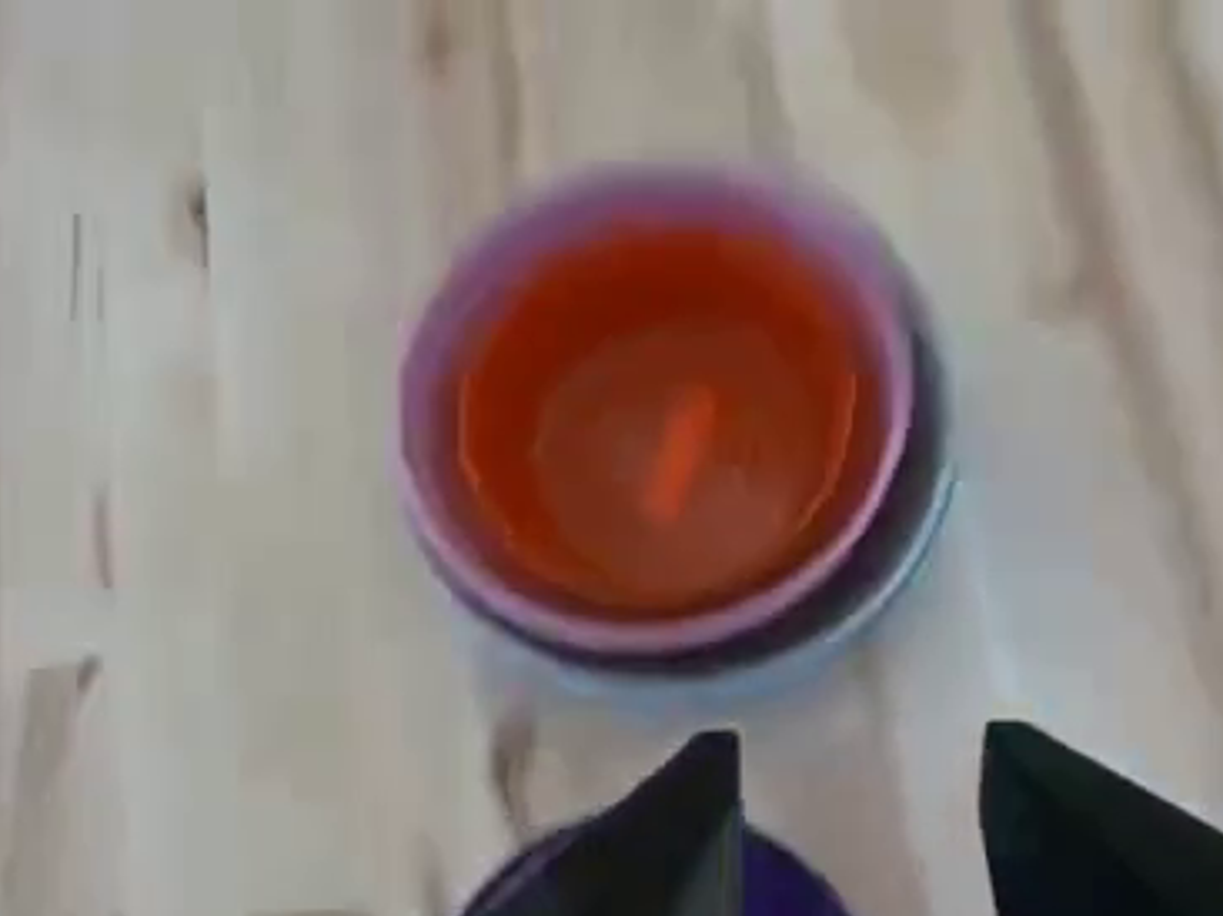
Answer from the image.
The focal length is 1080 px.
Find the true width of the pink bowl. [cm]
about 15.0 cm

